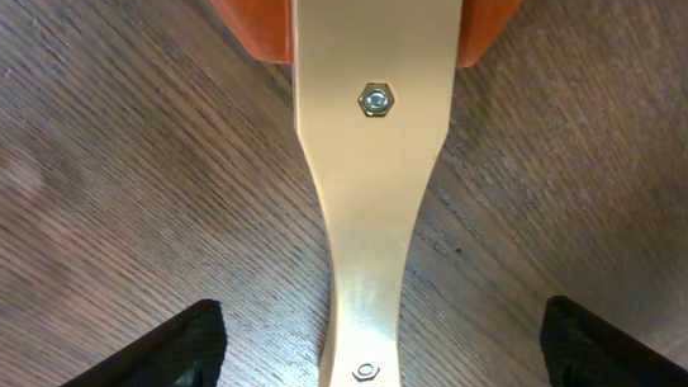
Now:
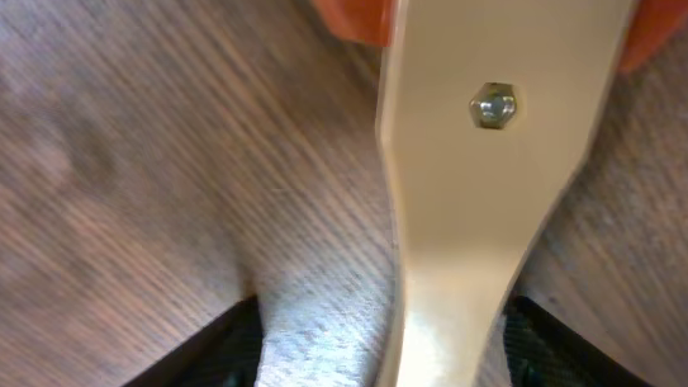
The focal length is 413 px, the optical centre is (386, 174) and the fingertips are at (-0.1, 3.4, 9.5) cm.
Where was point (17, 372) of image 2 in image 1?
[3, 374]
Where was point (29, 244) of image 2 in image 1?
[8, 254]
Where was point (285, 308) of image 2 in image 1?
[242, 284]
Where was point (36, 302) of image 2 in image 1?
[18, 306]
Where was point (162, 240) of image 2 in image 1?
[129, 236]
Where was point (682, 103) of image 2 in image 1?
[526, 85]
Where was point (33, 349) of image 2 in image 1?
[18, 350]
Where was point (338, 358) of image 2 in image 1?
[292, 322]
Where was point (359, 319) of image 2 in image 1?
[304, 285]
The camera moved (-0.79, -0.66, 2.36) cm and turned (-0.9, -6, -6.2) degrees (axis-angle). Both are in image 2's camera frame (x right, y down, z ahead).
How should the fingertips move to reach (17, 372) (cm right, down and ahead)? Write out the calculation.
Match in image 1: (3, 374)
Lens distortion: small
With the camera's turn undone = (3, 374) rotated by (0.9, 6, 6.2) degrees = (62, 313)
Shift in y = 313 − 372 = -59 px
Pixels from centre = 313 − 174 = 139 px
Depth = (focal length × move down − pixels from centre × move ahead) / shift = (413 × (-0.66) − 139 × 2.36) / (-59) = (-272.58 − 328.04) / (-59) = -600.62 / (-59) = 10.2 cm
Right of the camera = (x − centre x) × depth / focal length = (17 − 386) × 10.2 / 413 = -9.1 cm
Down from the camera = (y − centre y) × depth / focal length = (372 − 174) × 10.2 / 413 = 4.9 cm
Offset = (right, down, depth) − fingertips = (-9.1, 4.9, 10.2) − (-0.1, 3.4, 9.5) = (-9.0, 1.5, 0.7) cm
Between the fingers? no
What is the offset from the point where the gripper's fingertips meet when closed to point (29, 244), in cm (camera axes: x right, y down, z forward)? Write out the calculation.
Match in image 1: (8, 254)
Lens distortion: small
With the camera's turn undone = (8, 254) rotated by (0.9, 6, 6.2) degrees = (76, 205)
Shift in x = 76 − 29 = 47 px
Pixels from centre = 76 − 386 = -310 px
Depth = (focal length × move right − pixels from centre × move ahead) / shift = (413 × (-0.79) − (-310) × 2.36) / 47 = (-326.27 − (-731.6)) / 47 = 405.33 / 47 = 8.6 cm
Right of the camera = (x − centre x) × depth / focal length = (29 − 386) × 8.6 / 413 = -7.4 cm
Down from the camera = (y − centre y) × depth / focal length = (244 − 174) × 8.6 / 413 = 1.5 cm
Offset = (right, down, depth) − fingertips = (-7.4, 1.5, 8.6) − (-0.1, 3.4, 9.5) = (-7.3, -1.9, -0.9) cm
Between the fingers? no
